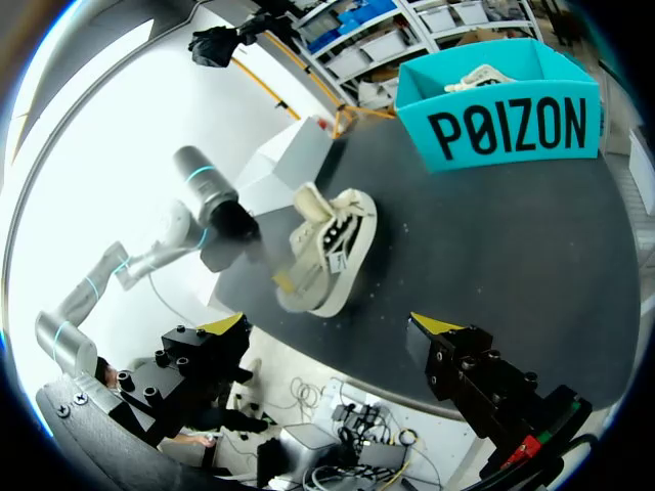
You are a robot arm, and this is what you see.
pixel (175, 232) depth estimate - 336 mm.
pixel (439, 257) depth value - 299 mm.
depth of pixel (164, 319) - 1203 mm.
